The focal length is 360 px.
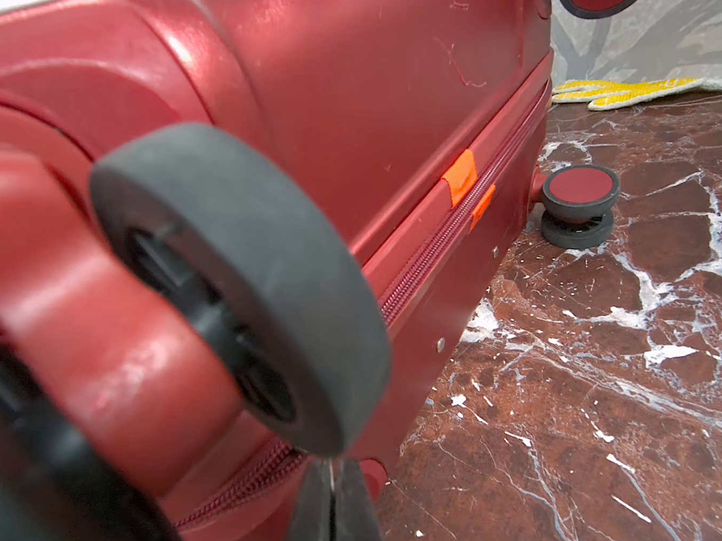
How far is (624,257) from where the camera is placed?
313 mm

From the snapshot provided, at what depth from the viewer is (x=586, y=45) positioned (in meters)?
0.630

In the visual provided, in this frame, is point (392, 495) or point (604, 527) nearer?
point (604, 527)

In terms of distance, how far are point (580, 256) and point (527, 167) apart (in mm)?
87

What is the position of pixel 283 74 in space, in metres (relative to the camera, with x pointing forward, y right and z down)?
(0.108, -0.024, -0.056)

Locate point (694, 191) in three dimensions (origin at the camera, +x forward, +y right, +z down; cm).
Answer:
(35.0, 30.1, -6.7)

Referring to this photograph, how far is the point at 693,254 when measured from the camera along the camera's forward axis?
0.298 m

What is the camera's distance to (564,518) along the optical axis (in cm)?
19.0

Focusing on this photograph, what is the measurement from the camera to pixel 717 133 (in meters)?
0.410

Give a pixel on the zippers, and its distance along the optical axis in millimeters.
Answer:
(452, 233), 200 millimeters

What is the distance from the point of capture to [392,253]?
161 millimetres

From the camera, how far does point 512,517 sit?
195 mm

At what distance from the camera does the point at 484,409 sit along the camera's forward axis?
9.56 inches

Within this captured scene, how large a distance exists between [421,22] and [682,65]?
60.4 cm

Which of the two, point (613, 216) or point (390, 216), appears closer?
point (390, 216)

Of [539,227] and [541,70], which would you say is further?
[539,227]

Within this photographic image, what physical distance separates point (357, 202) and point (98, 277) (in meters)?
0.100

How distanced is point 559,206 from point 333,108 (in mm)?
261
